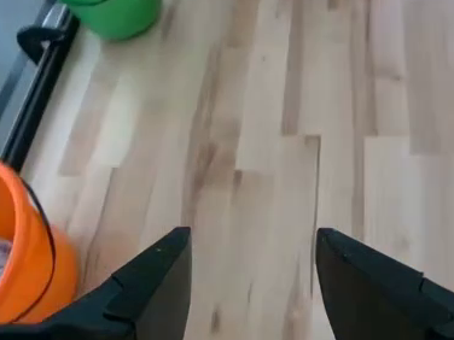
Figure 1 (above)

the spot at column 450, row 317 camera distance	6 cm
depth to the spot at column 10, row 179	30 cm
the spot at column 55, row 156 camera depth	48 cm
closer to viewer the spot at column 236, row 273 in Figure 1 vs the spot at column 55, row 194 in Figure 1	The spot at column 236, row 273 in Figure 1
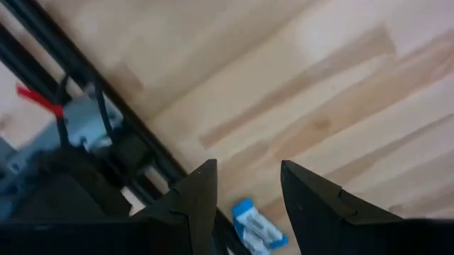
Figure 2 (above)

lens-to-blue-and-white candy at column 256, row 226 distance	32 cm
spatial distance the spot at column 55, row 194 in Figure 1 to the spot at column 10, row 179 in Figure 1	15 cm
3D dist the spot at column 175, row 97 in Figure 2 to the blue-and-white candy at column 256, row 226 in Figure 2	21 cm
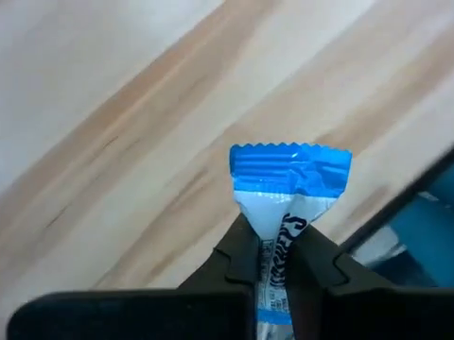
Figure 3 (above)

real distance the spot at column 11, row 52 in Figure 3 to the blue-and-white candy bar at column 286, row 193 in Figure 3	11 cm
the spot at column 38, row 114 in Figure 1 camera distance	51 cm
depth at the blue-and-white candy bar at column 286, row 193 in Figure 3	8 cm
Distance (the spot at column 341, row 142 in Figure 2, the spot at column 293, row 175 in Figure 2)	22 cm
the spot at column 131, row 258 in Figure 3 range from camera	17 cm
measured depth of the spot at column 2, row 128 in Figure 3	12 cm
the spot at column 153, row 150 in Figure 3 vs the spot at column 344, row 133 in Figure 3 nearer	The spot at column 153, row 150 in Figure 3
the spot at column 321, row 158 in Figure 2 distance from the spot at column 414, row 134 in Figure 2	11 cm
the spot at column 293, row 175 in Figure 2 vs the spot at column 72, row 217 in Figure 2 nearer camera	The spot at column 293, row 175 in Figure 2
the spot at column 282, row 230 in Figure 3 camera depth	8 cm
